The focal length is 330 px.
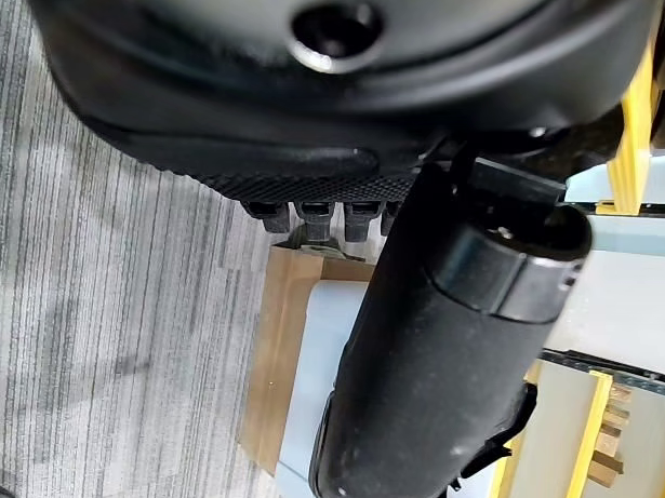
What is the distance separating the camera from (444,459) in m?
0.08

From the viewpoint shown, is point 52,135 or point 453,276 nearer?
point 453,276

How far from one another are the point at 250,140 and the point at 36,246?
606 millimetres

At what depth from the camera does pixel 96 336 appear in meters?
0.56

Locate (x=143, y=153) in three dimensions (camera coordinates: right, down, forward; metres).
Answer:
(-0.037, -0.019, 0.068)

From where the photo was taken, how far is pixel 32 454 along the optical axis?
1.699 feet

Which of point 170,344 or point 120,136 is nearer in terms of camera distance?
point 120,136

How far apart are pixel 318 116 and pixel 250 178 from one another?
0.04m

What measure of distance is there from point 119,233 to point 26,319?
0.583 ft

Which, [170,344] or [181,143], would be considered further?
[170,344]

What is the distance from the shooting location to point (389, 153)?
2.60 inches

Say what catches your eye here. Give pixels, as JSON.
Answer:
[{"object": "box wall", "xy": [317, 349]}]

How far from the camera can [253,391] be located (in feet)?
2.58

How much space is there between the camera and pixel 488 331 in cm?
7.0

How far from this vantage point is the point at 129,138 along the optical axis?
6.3 cm

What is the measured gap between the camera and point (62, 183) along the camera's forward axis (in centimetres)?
51.0

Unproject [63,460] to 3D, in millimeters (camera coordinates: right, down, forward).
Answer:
(-457, 360, 549)

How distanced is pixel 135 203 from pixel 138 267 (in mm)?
112
